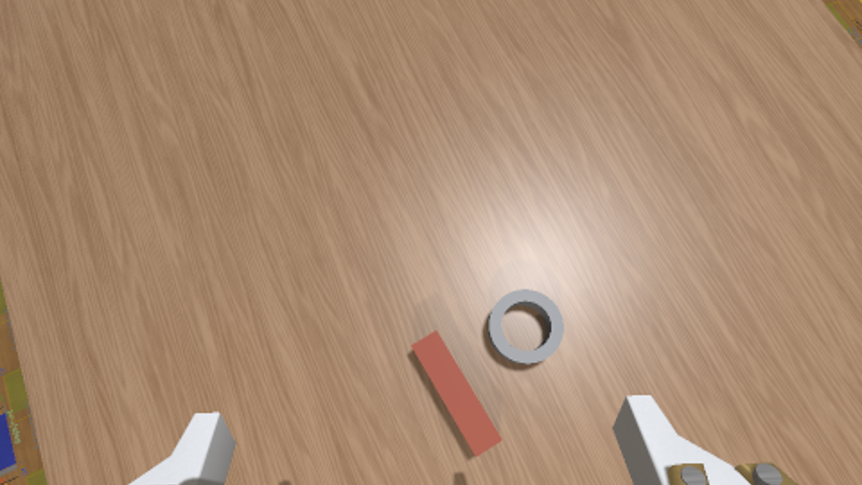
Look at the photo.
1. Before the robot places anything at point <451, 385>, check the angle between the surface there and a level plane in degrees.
0
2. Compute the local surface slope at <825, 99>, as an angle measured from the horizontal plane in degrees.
0
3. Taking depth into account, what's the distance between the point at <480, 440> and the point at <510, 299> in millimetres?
90
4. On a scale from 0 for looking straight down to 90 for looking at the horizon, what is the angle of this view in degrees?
16
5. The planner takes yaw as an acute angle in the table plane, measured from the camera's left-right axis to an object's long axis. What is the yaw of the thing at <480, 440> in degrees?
59
